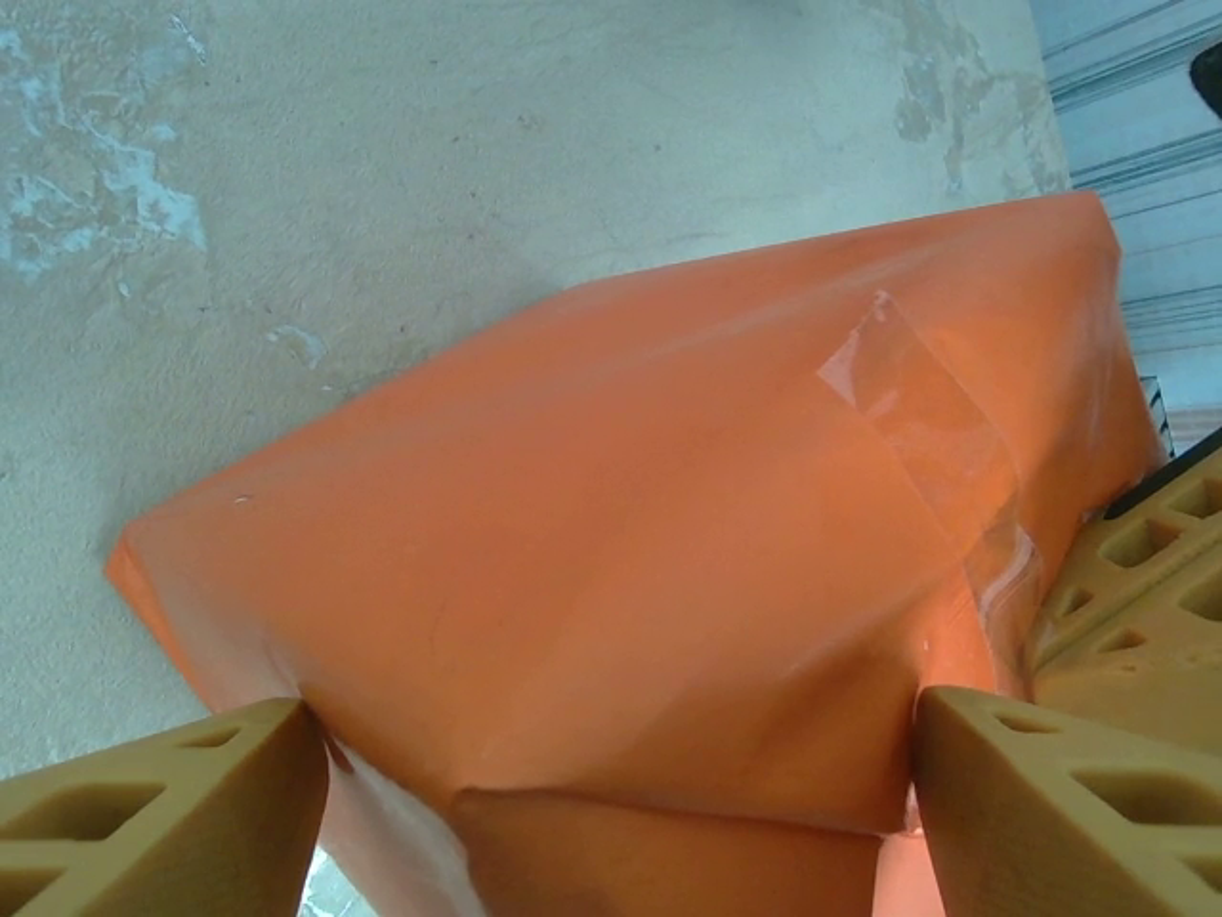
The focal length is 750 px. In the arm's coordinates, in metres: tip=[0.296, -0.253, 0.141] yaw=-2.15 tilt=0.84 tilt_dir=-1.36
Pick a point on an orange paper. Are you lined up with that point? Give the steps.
Orange paper: pixel (617, 583)
Going straight down, the gripper lands at: (609, 725)
Error right in the image: about -0.013 m
Error up in the image: about 0.019 m
Image right, in the arm's axes = (cos(yaw), sin(yaw)) = (cos(-2.15), sin(-2.15)) = (-0.547, -0.837)
Image up, in the arm's axes = (-sin(yaw), cos(yaw)) = (0.837, -0.547)
Move = error right * image right + error up * image up = -0.013 * (-0.547, -0.837) + 0.019 * (0.837, -0.547) = (0.023, 0.000) m
New position = tip + move = (0.296, -0.253) + (0.023, 0.000) = (0.319, -0.253) m
Length of the move = sqrt(0.023^2 + 0.000^2) = 0.023 m
Lined up (within 0.02 m)? 0.023 >= 0.02, so no
